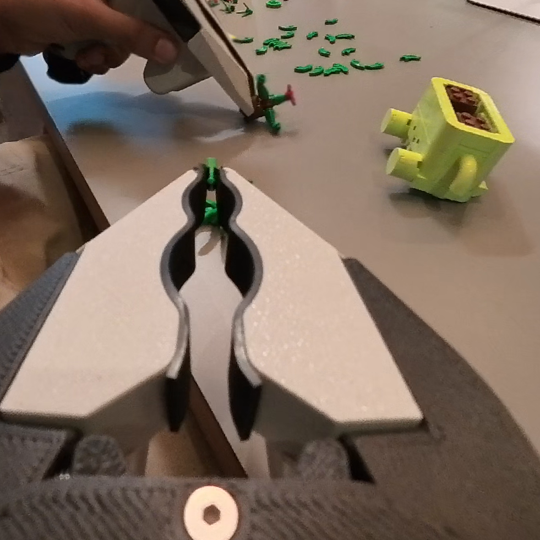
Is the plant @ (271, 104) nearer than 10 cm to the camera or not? No.
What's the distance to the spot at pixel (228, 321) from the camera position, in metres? In this image, the depth of the spot at pixel (228, 321) is roughly 0.19 m.
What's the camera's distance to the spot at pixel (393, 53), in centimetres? The spot at pixel (393, 53) has a depth from the camera of 41 cm.
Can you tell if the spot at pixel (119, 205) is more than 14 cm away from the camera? Yes.
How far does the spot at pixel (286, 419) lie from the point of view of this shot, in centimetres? The range from the camera to the spot at pixel (286, 419) is 7 cm.
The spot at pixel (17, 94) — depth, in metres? The depth of the spot at pixel (17, 94) is 0.35 m.
